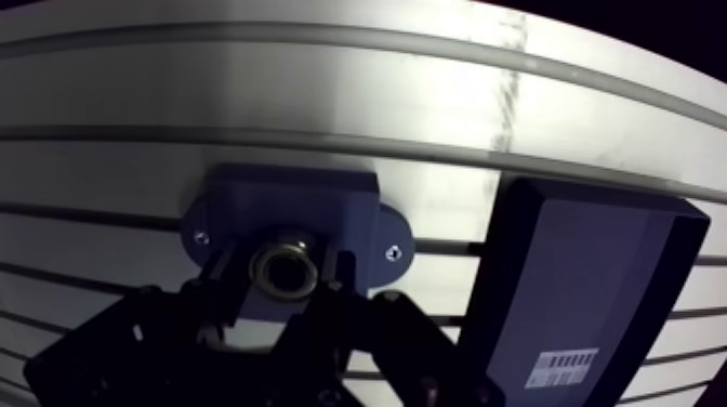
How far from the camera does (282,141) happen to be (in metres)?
0.19

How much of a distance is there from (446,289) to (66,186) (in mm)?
226

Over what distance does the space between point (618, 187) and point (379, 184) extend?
0.14 m

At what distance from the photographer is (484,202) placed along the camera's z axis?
0.20m

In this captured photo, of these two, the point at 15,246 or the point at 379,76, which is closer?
the point at 379,76

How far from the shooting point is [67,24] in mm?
156

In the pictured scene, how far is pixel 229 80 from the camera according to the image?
17.5 centimetres

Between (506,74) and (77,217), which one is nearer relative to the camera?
(506,74)

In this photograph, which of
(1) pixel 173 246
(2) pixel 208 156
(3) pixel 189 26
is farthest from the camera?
(1) pixel 173 246

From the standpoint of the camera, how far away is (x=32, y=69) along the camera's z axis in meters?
0.16

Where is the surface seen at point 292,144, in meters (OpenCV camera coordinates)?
(-0.031, -0.033, 0.193)

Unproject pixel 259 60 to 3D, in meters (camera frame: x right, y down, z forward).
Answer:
(-0.044, -0.068, 0.171)

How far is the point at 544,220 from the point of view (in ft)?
0.66

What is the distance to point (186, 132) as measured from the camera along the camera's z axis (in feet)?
0.62

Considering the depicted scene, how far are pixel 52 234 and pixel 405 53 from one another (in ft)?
0.76

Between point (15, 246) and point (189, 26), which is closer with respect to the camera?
point (189, 26)

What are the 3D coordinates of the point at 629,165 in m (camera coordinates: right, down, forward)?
(0.151, -0.028, 0.195)

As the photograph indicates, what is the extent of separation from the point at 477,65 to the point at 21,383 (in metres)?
0.45

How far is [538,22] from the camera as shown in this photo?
164 millimetres

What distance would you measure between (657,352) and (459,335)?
0.19m

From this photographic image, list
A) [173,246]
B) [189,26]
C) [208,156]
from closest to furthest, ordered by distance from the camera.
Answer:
[189,26]
[208,156]
[173,246]

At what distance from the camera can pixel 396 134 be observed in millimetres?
187

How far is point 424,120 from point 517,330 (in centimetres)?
14.1
